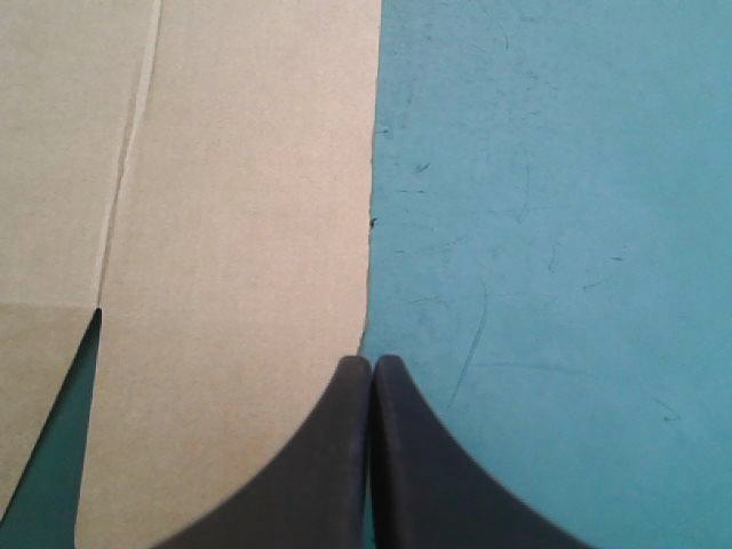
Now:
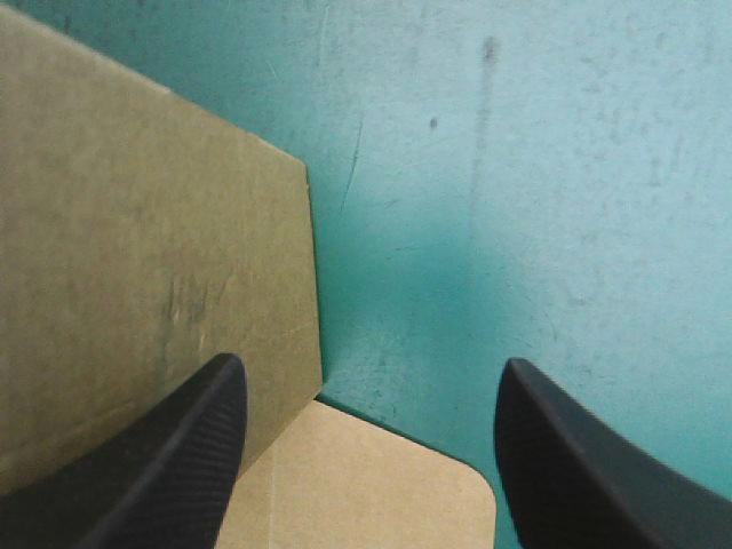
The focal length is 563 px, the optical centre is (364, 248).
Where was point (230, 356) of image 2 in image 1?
on the gripper
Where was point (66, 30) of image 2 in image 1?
out of view
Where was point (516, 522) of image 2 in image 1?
on the gripper
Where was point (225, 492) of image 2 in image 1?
on the gripper
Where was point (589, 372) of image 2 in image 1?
[537, 74]
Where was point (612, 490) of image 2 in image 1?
on the gripper
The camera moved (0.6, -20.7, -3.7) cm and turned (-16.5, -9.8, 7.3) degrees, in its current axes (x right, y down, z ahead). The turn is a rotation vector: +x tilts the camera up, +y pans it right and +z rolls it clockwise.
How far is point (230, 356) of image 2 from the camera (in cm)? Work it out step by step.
Same point in image 1: it moves with the camera, so can't triangulate
Depth by eye: about 11.5 cm
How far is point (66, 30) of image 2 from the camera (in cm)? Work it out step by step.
Same point in image 1: out of view, so can't triangulate
Depth by eye: about 26.2 cm
